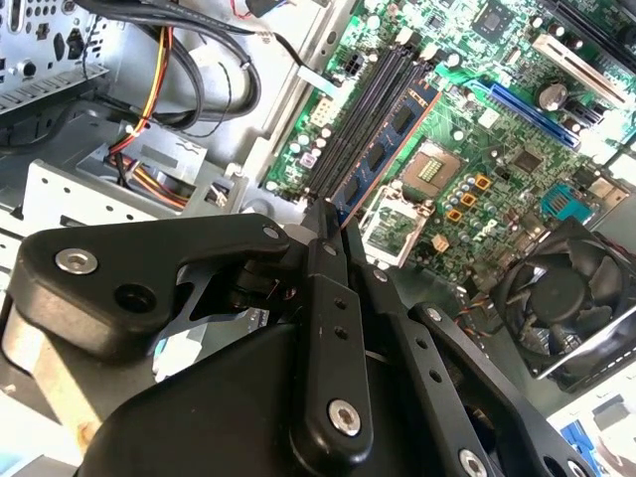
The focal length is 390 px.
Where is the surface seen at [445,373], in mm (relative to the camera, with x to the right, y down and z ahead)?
(28, 29, 85)

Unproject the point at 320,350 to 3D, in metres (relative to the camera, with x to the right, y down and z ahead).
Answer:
(0.001, 0.021, 0.074)

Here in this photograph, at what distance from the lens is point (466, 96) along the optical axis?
296 millimetres

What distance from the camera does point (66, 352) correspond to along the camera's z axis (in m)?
0.064

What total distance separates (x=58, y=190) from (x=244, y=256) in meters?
0.138

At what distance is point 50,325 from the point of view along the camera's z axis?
64mm

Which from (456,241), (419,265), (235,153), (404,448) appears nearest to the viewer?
(404,448)

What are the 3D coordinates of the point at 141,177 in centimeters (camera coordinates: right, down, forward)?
(-14.2, -4.9, 31.7)

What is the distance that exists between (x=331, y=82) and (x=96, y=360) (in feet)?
0.856

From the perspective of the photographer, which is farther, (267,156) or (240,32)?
(267,156)

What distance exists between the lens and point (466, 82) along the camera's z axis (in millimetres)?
292

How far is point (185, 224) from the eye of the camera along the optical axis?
95 mm

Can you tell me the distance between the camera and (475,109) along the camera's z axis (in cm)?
30.5

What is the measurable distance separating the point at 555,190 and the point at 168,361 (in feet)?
1.104

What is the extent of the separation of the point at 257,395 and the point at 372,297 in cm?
5.1

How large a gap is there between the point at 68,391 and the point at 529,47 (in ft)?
1.095

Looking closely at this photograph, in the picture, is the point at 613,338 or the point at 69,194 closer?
the point at 69,194

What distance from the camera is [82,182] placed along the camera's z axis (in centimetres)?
18.6

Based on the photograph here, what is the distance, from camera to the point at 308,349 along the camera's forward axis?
0.075 metres

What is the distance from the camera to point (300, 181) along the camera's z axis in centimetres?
34.0

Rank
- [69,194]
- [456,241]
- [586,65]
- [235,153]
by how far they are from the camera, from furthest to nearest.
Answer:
[456,241], [235,153], [586,65], [69,194]

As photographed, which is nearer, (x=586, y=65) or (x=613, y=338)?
(x=613, y=338)

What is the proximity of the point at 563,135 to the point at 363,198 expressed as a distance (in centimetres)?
24.2
